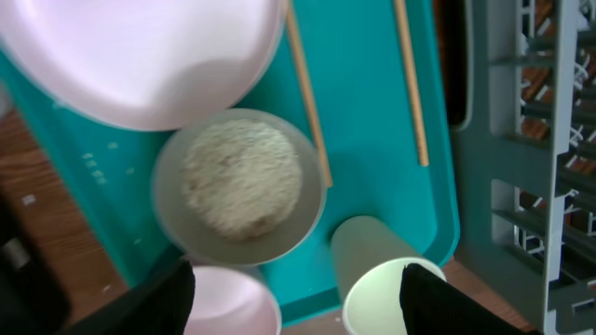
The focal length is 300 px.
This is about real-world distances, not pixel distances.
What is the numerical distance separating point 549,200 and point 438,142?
0.306ft

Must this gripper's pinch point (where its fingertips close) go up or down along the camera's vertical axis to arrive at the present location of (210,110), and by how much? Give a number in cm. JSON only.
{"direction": "up", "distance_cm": 7.7}

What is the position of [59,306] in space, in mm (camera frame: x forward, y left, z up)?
(263, 211, -122)

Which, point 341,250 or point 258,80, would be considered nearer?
point 258,80

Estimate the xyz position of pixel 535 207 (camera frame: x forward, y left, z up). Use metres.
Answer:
(0.214, -0.169, -0.028)

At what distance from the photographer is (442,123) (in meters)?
0.253

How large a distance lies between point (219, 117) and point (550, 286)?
267 millimetres

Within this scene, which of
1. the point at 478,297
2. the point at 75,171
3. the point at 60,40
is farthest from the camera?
the point at 478,297

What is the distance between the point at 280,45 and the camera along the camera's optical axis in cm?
23.0

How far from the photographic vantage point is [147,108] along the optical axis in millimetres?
225

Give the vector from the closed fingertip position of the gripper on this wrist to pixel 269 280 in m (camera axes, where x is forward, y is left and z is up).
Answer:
(0.203, 0.028, -0.077)

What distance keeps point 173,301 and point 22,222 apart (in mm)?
259

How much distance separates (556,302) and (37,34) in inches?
17.57

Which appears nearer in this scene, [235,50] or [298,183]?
[235,50]

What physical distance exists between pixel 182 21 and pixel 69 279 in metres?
0.248

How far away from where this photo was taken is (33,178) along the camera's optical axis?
0.242 meters

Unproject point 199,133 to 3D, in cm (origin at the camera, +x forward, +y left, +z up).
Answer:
(23.4, 7.7, 2.7)

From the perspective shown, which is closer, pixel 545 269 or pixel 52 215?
pixel 545 269

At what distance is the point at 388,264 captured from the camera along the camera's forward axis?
8.12 inches

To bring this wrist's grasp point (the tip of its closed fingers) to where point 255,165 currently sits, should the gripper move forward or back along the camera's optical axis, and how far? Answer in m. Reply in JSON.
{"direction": "forward", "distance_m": 0.150}

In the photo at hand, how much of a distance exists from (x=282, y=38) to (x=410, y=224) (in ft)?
0.682

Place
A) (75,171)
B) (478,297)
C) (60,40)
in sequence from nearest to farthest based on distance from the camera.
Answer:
(60,40) < (75,171) < (478,297)

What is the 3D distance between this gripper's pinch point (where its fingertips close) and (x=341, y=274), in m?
0.153

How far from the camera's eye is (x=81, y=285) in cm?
27.5

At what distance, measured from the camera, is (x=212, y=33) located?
218mm

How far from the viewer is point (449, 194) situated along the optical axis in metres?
0.276

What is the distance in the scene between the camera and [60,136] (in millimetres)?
227
